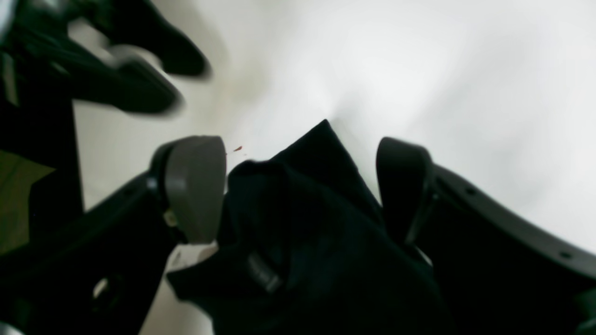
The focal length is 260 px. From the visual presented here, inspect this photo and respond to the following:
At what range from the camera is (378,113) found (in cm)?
25.7

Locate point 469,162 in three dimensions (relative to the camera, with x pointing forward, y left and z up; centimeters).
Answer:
(22.4, -15.1, 0.5)

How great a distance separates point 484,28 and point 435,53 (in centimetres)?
5.6

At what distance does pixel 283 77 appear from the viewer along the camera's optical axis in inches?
11.67

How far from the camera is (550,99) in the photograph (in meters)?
0.226

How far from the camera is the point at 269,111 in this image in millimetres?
286

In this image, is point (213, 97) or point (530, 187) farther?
point (213, 97)

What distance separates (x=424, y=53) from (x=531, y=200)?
0.169m

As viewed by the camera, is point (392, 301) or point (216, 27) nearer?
point (392, 301)

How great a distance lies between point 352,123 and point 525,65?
0.561ft

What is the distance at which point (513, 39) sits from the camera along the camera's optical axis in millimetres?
250

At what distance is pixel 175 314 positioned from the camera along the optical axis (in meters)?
0.239

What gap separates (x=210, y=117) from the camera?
0.301m

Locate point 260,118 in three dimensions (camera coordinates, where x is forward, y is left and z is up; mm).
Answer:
(286, 42, 55)

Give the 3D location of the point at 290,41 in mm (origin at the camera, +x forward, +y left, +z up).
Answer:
(311, 10, 155)

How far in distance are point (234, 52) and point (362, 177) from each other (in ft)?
0.743

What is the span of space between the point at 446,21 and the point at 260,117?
0.742 feet

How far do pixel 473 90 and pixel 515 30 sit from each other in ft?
0.266

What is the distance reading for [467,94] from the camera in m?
0.243

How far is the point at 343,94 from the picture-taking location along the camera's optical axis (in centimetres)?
27.2

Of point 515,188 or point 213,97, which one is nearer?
point 515,188
